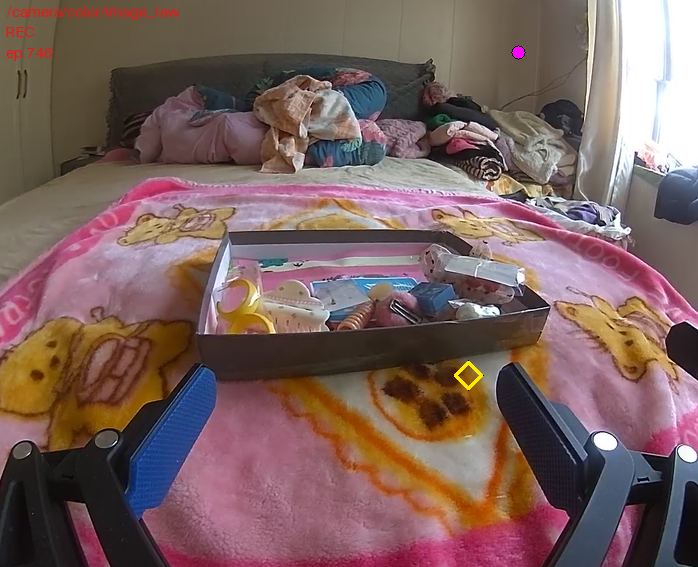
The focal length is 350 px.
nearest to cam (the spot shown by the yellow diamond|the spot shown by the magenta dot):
The spot shown by the yellow diamond.
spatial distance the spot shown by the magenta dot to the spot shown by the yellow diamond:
278.6 cm.
